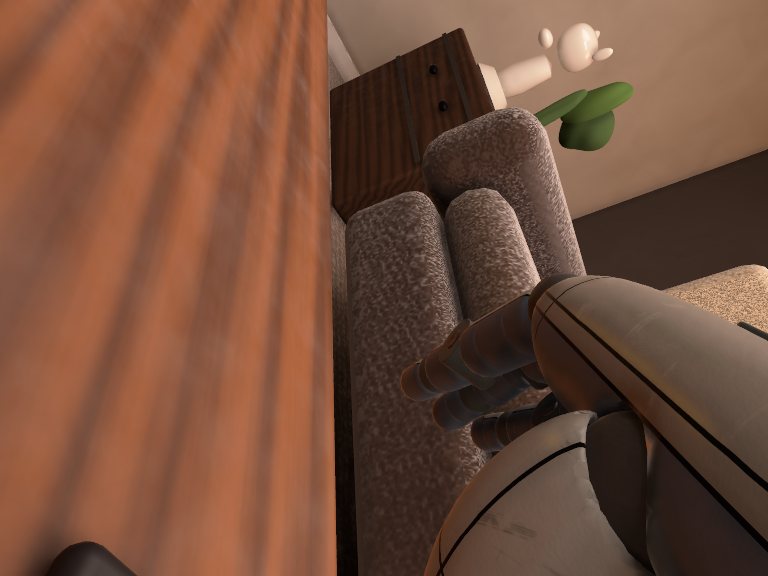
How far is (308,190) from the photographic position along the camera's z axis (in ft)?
1.694

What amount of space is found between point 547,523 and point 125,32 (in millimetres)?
350

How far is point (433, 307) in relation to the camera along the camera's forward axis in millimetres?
1160

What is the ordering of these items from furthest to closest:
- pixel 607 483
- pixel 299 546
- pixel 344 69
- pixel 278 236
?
1. pixel 344 69
2. pixel 278 236
3. pixel 299 546
4. pixel 607 483

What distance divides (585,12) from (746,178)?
174.8cm

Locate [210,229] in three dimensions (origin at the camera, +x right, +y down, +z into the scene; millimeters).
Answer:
(-104, -35, 336)

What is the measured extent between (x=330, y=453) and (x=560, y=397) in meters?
0.301

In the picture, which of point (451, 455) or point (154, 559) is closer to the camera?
point (154, 559)

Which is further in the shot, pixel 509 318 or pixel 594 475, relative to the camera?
pixel 509 318

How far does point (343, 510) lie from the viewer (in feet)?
4.927

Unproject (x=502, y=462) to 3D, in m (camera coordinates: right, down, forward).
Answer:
(0.018, 0.027, 0.085)

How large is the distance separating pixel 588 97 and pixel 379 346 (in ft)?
4.871

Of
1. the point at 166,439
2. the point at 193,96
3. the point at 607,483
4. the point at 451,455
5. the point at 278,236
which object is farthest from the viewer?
the point at 451,455

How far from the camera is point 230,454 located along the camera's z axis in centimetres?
28.3

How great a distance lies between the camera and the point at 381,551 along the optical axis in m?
0.902

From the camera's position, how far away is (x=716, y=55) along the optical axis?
3345mm

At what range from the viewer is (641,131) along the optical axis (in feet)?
12.196

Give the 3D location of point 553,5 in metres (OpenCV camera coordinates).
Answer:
(0.925, -1.541, 3.052)

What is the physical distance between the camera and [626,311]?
0.313 feet

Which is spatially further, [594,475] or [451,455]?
[451,455]

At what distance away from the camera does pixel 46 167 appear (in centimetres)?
23.4

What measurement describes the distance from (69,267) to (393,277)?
103.4 cm

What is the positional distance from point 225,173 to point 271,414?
164mm
